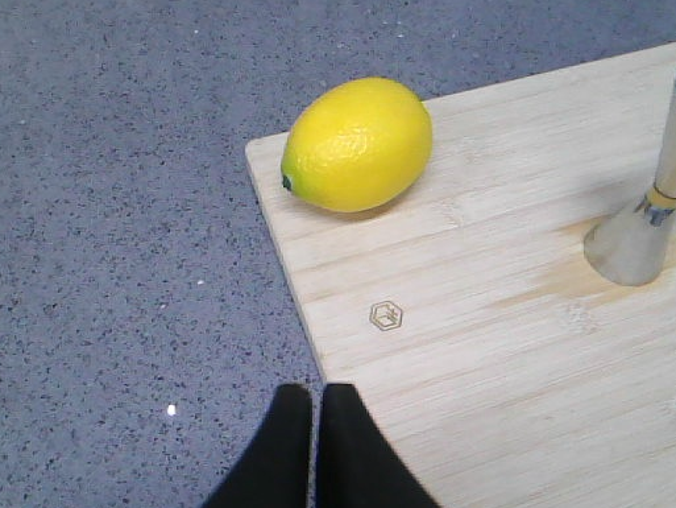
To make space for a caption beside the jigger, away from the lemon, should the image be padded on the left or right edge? Right
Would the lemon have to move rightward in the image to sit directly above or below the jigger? Yes
